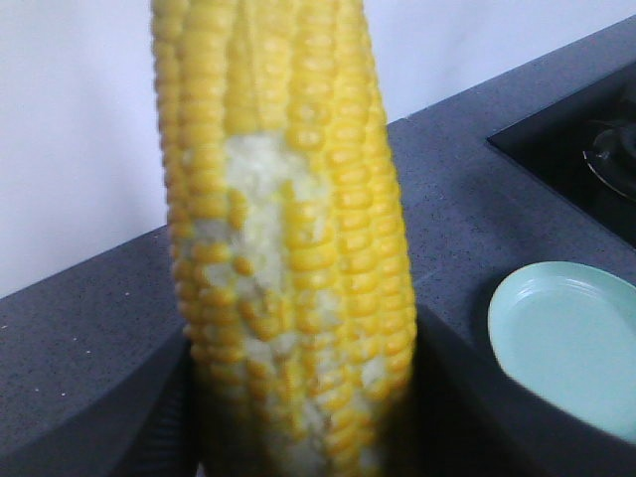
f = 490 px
Check if the surface at (x=169, y=47) is closer to camera than the black cooktop panel at (x=565, y=160).
=> Yes
How far away from the viewer does the surface at (x=97, y=227) sit? Give it in centimeters. No need to be exact. Answer in a sentence.
=> Judging by eye, the surface at (x=97, y=227) is 52 cm from the camera.
need distance the surface at (x=56, y=44) to the black cooktop panel at (x=565, y=160)
Give it in centimeters. No need to be exact. Answer in a sentence.
=> A straight line from the surface at (x=56, y=44) to the black cooktop panel at (x=565, y=160) would be 64 cm long.
I want the one farther from the camera, the surface at (x=338, y=101) or the surface at (x=56, y=44). Answer in a sentence.
=> In terms of distance to the camera, between the surface at (x=338, y=101) and the surface at (x=56, y=44) the larger belongs to the surface at (x=56, y=44).
For the log: distance between the surface at (x=429, y=52) and the surface at (x=518, y=277)? Give it in centimeters. No need to be exact. Answer in a sentence.
=> In the real scene, the surface at (x=429, y=52) and the surface at (x=518, y=277) are separated by 33 cm, point to point.
Find the distance between the surface at (x=429, y=52) and the camera. Give it in centimeters. No need to be exact. Answer in a sentence.
=> The surface at (x=429, y=52) lies at roughly 68 cm from the camera.
I want to know how far the surface at (x=542, y=81) is from the camera. Give it in centimeters. No need to be exact. Answer in a sentence.
=> Judging by eye, the surface at (x=542, y=81) is 82 cm from the camera.
